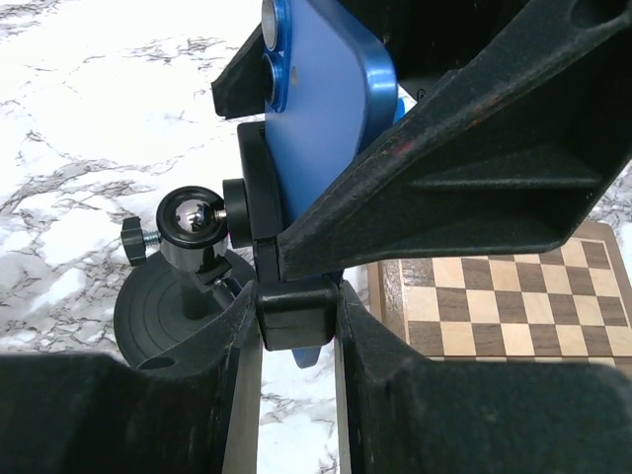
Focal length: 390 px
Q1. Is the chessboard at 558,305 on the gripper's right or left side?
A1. Right.

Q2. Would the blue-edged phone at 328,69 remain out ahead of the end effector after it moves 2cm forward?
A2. Nope.

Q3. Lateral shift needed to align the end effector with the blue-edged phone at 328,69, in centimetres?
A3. Right: 0.9cm.

